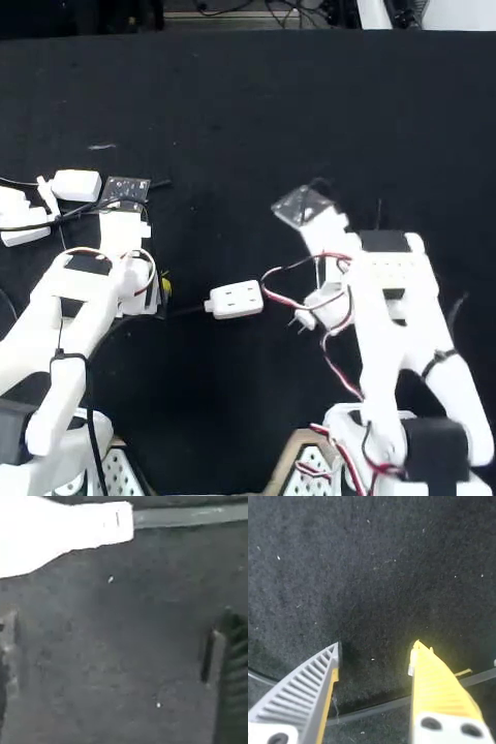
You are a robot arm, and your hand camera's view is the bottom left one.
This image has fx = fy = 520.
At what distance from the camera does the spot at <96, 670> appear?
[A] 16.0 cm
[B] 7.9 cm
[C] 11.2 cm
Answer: [A]
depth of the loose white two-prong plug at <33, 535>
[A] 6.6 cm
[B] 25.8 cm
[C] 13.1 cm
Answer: [C]
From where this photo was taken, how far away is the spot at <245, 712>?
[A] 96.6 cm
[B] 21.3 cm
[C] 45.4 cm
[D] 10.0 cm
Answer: [D]
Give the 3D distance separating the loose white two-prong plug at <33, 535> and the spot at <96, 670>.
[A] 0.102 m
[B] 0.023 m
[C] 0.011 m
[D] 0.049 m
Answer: [D]
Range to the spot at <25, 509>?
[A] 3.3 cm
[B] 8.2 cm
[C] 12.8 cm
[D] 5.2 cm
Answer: [C]
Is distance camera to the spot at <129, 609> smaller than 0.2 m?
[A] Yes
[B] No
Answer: [A]
